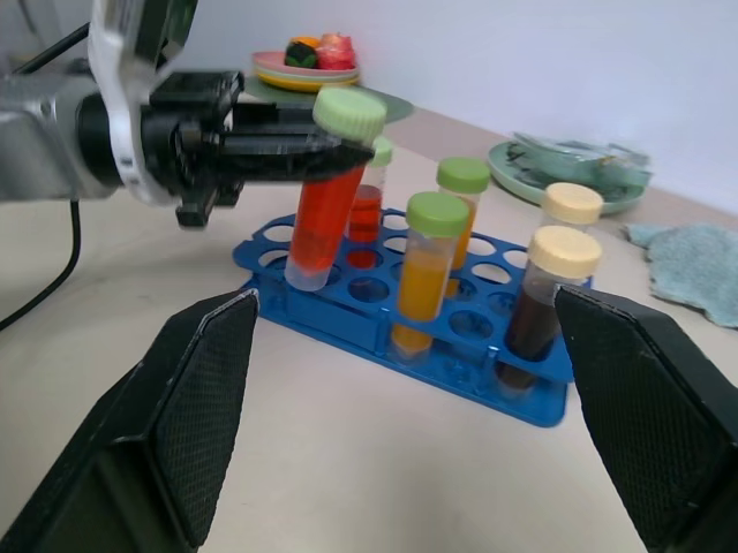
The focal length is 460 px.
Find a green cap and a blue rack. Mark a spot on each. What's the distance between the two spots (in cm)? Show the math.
Green cap: pixel (439, 216), depth ≈ 23.5 cm
Blue rack: pixel (349, 316), depth ≈ 29.1 cm
Difference across the image ≈ 7.4 cm
Depth difference = 29.1 − 23.5 = 5.6 cm
Straight-line distance = √(difference across the image² + depth difference²) = √(7.4² + 5.6²) = 9.3 cm
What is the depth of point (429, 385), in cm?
29.6
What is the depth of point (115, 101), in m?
0.193
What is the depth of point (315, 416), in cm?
26.7
